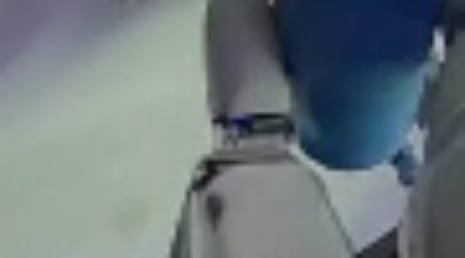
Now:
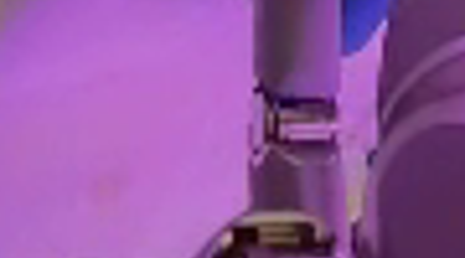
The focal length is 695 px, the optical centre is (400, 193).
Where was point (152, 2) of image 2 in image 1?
[134, 32]
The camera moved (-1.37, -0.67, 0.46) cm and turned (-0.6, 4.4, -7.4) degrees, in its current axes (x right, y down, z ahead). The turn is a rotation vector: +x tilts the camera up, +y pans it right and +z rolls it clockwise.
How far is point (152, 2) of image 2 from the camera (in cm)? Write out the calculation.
In image 1: (134, 32)
Lens distortion: too large to triangulate
Depth by eye: about 15.6 cm
